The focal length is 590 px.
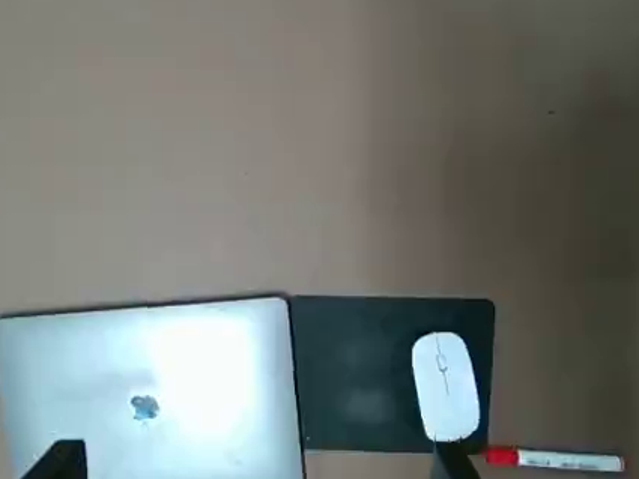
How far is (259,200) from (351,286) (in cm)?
12.5

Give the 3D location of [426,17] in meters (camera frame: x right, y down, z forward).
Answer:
(0.101, -0.212, 0.566)

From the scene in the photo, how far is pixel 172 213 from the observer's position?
57.6 cm

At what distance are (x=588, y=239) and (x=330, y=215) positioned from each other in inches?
10.12

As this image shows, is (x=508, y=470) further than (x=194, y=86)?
Yes

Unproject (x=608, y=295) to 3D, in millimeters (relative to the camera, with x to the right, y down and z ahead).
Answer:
(288, 56, 592)

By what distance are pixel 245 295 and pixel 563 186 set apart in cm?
33.0

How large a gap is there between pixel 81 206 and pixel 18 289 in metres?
0.109

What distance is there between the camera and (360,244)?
58.3 cm

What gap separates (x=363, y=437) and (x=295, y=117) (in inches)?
13.03

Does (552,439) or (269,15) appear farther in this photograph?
(552,439)

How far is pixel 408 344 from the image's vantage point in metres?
0.589

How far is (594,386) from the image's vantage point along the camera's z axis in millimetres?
599

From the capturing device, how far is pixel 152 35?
0.562m

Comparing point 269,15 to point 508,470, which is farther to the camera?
point 508,470

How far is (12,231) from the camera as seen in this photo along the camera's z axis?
0.574 metres

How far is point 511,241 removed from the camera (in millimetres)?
585

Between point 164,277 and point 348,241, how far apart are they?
18.7 centimetres

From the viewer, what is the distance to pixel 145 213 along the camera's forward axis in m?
0.576

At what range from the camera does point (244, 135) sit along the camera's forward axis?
572 millimetres

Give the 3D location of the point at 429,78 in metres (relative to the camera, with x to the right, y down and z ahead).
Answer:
(0.105, -0.155, 0.571)
